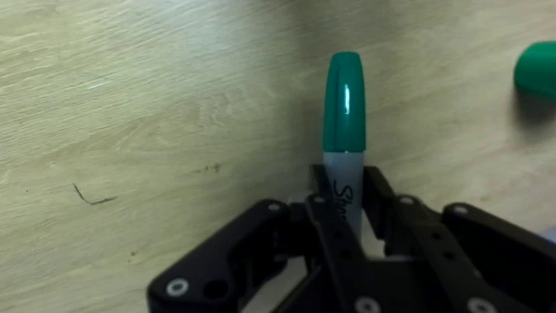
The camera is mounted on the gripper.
Q1. which is deeper the point at (14, 19) or the point at (460, 92)
A1. The point at (460, 92)

Q2. Estimate depth: the point at (16, 115).
A2. 27.2 cm

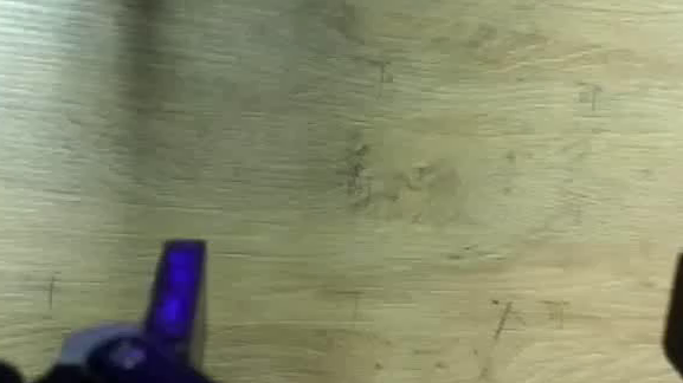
Q3. which is deeper the point at (601, 238) or the point at (236, 198)
A3. The point at (601, 238)

Q4. Estimate depth: the point at (643, 302).
A4. 52.0 cm

